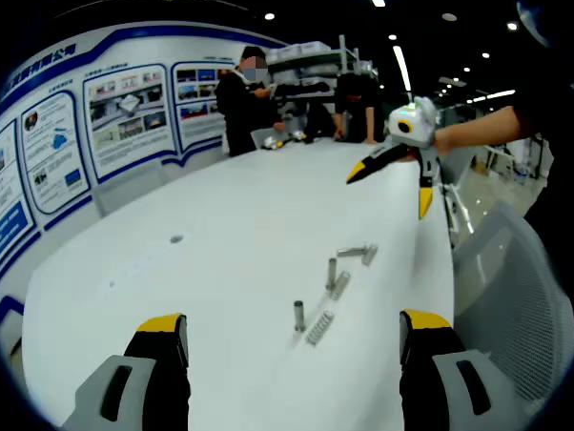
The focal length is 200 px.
Find the distance between the table at (237, 226) and the camera. Answer: 49.1 cm
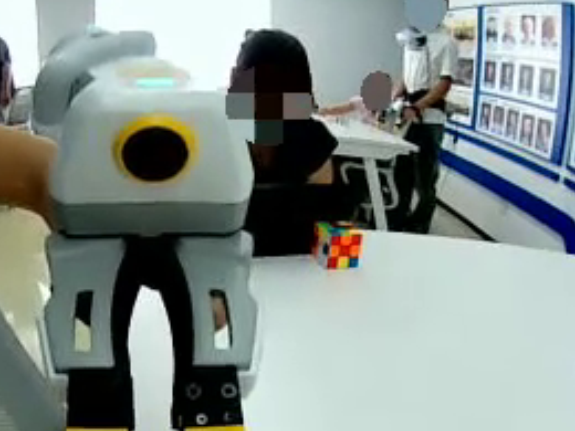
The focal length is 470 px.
Find the distance between the surface at (255, 65) and the camera. Answer: 99.3 cm
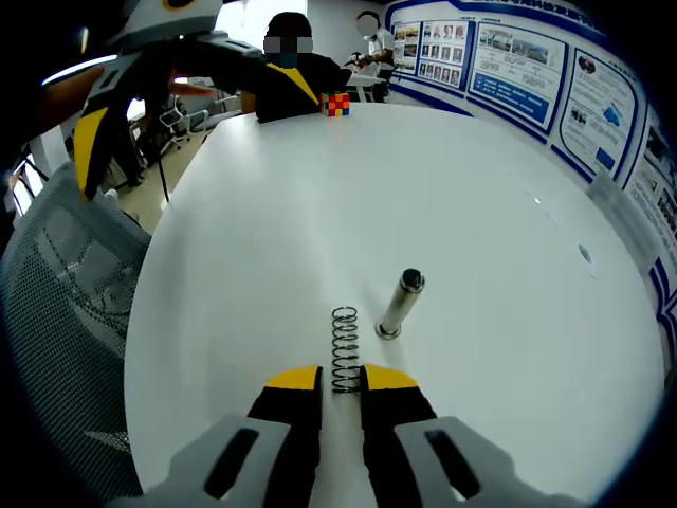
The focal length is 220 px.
Find the distance between the spring at (346, 348) and the camera. Answer: 12.9 cm
